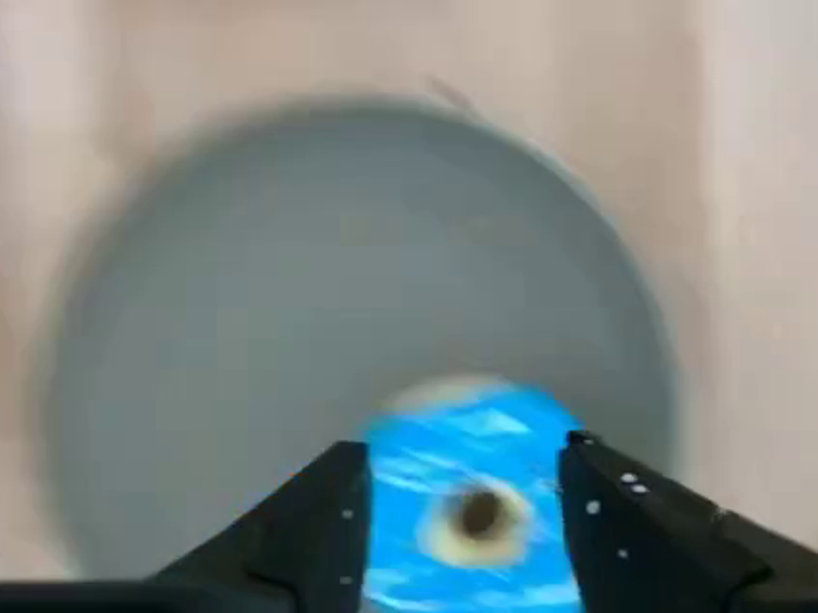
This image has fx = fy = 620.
- end effector centering move for the larger blue donut at pixel [467, 521]: 0 in right, 2 in down
- distance, fingertips to the grey plate at pixel [171, 385]: 5 in
